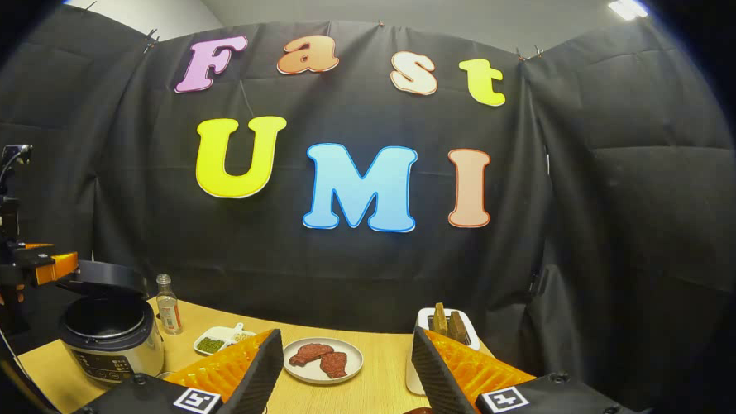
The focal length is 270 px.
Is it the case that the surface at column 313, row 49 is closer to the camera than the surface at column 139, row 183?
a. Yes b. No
b.

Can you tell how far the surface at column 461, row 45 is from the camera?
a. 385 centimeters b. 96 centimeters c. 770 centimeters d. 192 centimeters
b.

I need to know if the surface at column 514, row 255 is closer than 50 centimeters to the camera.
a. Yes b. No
b.

